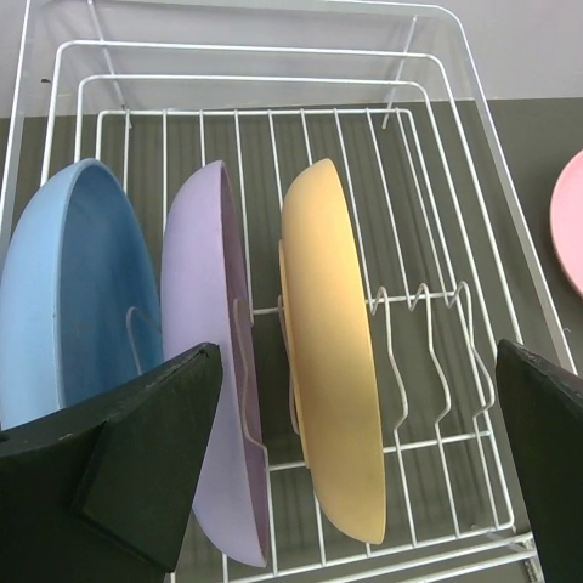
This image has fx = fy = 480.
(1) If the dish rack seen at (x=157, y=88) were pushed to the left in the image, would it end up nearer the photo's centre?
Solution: No.
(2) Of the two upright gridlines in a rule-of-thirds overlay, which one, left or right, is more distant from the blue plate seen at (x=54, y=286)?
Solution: Right.
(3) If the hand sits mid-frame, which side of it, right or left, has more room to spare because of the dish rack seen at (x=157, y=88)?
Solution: Right.
